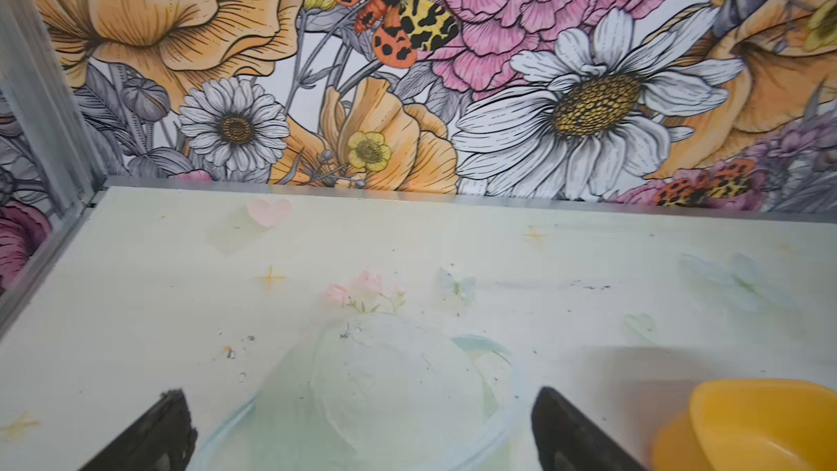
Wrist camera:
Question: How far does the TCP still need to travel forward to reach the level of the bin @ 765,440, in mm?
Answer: 119

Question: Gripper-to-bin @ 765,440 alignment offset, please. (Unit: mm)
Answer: right: 336, then down: 203

